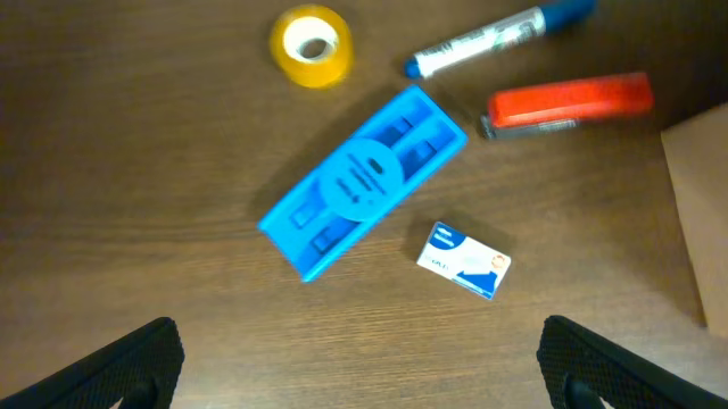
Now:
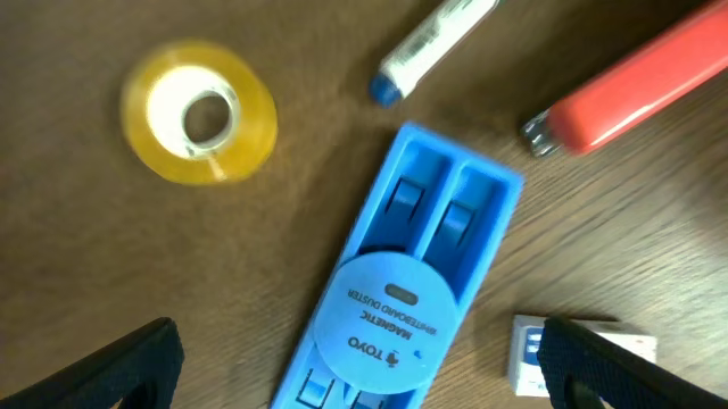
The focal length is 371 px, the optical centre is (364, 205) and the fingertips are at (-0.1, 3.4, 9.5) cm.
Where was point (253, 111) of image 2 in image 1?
[339, 54]
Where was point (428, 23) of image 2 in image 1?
[444, 41]
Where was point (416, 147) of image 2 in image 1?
[416, 100]
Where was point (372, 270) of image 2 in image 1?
[365, 147]
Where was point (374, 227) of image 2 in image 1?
[377, 132]
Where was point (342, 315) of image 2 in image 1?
[340, 165]
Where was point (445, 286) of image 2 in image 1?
[400, 171]
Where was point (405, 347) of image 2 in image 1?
[365, 195]
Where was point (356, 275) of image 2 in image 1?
[356, 146]
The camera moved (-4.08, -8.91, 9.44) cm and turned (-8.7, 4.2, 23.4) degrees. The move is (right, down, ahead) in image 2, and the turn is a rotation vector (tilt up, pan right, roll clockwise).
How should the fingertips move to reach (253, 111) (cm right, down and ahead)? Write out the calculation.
Match in image 1: (339, 54)
Lens distortion: small
Corrected for the turn = (339, 54) rotated by (8.7, -4.2, -23.4) degrees = (234, 13)
Parallax in y = 13 − 111 = -98 px
Pixels from centre = 13 − 205 = -192 px
Depth = (focal length × move down − pixels from centre × move ahead) / parallax = (371 × (-8.91) − (-192) × 9.44) / (-98) = (-3305.61 − (-1812.48)) / (-98) = -1493.13 / (-98) = 15.2 cm
Right of the camera = (x − centre x) × depth / focal length = (253 − 364) × 15.2 / 371 = -4.5 cm
Down from the camera = (y − centre y) × depth / focal length = (111 − 205) × 15.2 / 371 = -3.9 cm
Offset = (right, down, depth) − fingertips = (-4.5, -3.9, 15.2) − (-0.1, 3.4, 9.5) = (-4.4, -7.3, 5.7) cm
Between the fingers? no
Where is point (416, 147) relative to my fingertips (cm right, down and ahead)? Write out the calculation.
Match in image 1: (416, 100)
Lens distortion: small
Corrected for the turn = (416, 100) rotated by (8.7, -4.2, -23.4) degrees = (331, 30)
Parallax in y = 30 − 147 = -117 px
Pixels from centre = 30 − 205 = -175 px
Depth = (focal length × move down − pixels from centre × move ahead) / parallax = (371 × (-8.91) − (-175) × 9.44) / (-117) = (-3305.61 − (-1652)) / (-117) = -1653.61 / (-117) = 14.1 cm
Right of the camera = (x − centre x) × depth / focal length = (416 − 364) × 14.1 / 371 = 2.0 cm
Down from the camera = (y − centre y) × depth / focal length = (147 − 205) × 14.1 / 371 = -2.2 cm
Offset = (right, down, depth) − fingertips = (2.0, -2.2, 14.1) − (-0.1, 3.4, 9.5) = (2.1, -5.6, 4.6) cm
Between the fingers? no
